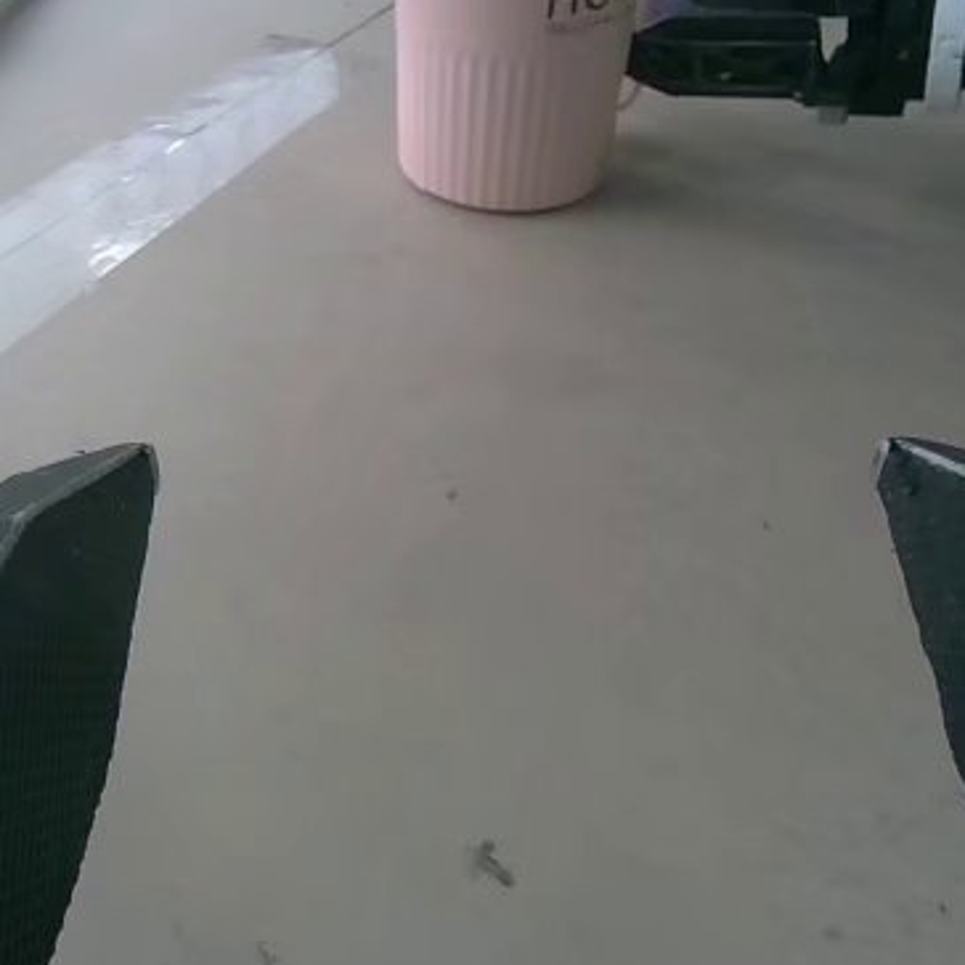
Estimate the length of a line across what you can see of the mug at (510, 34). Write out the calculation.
Physical size ≈ 7.5 cm
Opposite edges: (398, 34), (629, 34)
Size in the image = 629 − 398 = 231 px
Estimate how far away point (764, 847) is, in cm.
18.0
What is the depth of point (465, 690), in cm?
20.5
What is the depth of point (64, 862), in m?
0.077
